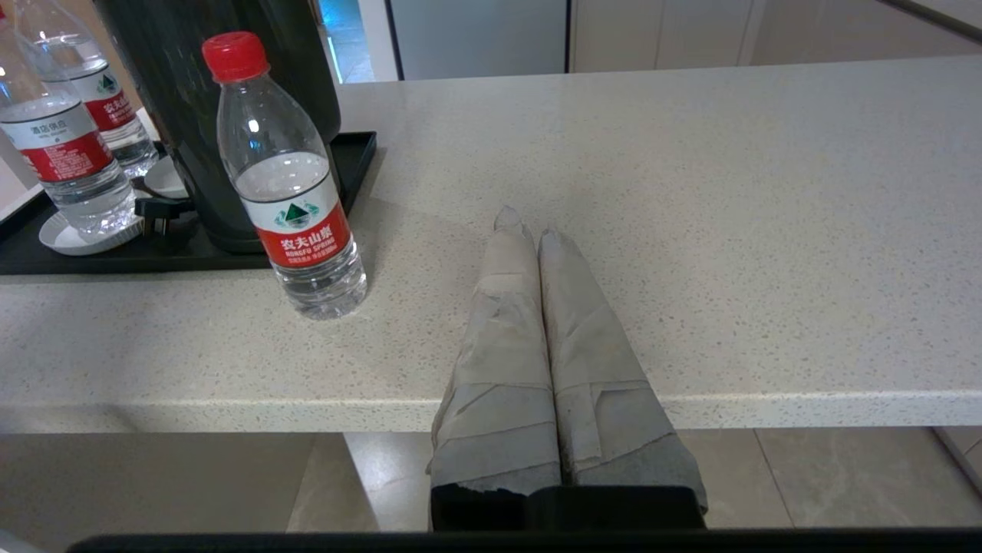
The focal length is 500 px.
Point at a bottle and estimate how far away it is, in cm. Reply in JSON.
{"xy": [271, 144], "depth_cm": 29.5}
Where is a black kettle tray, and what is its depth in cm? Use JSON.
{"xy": [148, 254], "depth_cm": 46.9}
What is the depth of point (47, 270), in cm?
45.4
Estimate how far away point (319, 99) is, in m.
0.420
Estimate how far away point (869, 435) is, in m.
1.183
